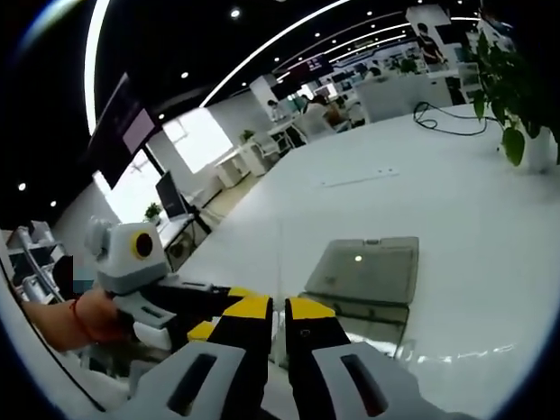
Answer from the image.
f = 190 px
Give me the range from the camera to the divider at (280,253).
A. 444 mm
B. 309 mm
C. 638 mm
A. 444 mm
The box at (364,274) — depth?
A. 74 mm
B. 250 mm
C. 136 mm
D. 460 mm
B. 250 mm
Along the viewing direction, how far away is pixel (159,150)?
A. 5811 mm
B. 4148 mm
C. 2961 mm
B. 4148 mm
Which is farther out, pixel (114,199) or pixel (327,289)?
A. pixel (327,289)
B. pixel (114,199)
B. pixel (114,199)
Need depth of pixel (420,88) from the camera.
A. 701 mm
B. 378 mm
A. 701 mm
